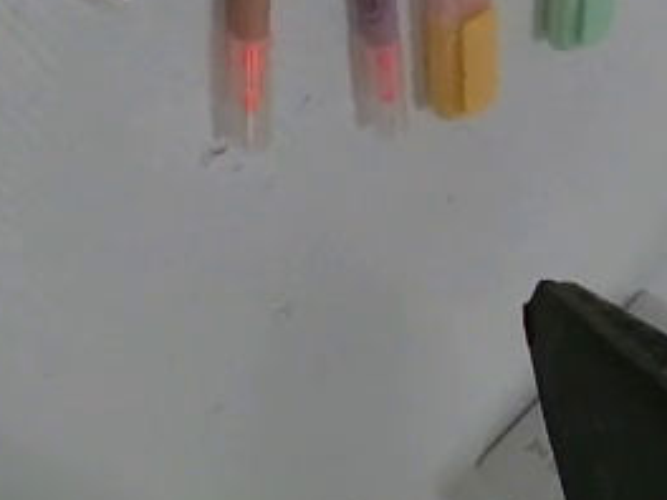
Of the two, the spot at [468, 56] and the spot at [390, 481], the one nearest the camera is the spot at [468, 56].
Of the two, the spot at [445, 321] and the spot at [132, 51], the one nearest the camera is the spot at [132, 51].
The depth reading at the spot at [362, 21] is 305 mm.
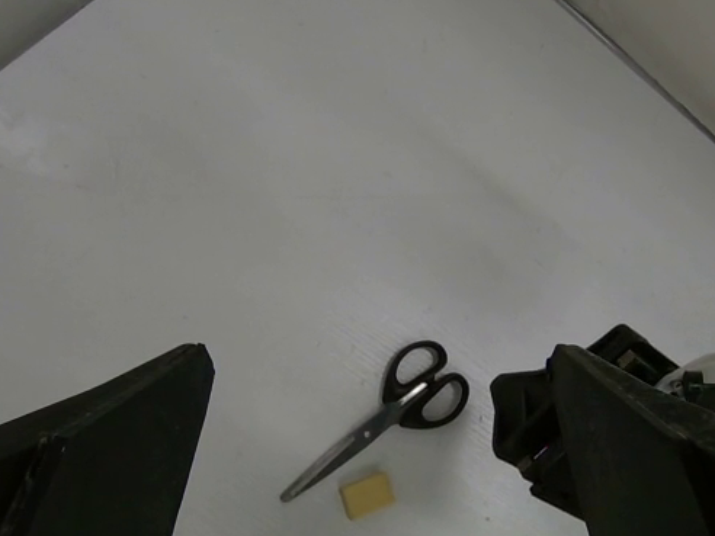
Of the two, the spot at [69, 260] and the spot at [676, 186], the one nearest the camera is the spot at [69, 260].
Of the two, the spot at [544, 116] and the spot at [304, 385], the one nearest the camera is the spot at [304, 385].
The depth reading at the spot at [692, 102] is 610 mm.
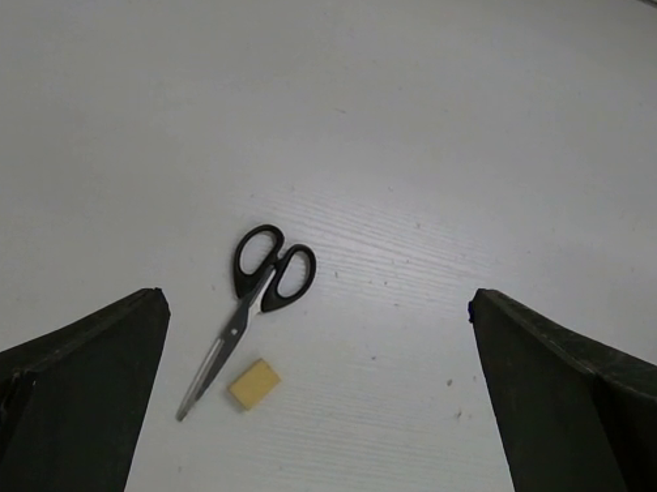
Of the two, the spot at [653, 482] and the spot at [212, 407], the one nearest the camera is the spot at [653, 482].
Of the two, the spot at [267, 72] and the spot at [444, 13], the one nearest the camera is the spot at [267, 72].
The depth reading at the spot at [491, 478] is 416 mm.
